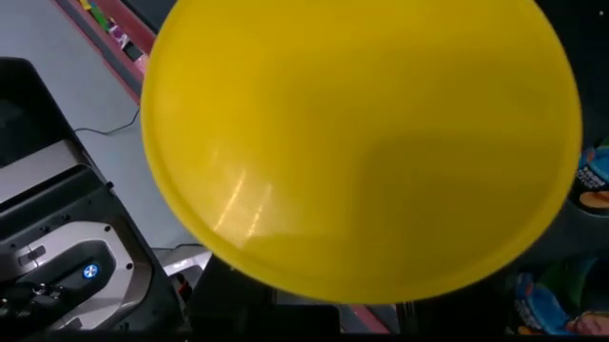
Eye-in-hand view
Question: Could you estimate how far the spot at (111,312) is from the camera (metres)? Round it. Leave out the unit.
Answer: 0.3

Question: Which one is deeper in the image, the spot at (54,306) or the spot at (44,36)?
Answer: spot at (44,36)

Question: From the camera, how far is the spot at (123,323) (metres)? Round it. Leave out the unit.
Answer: 0.3

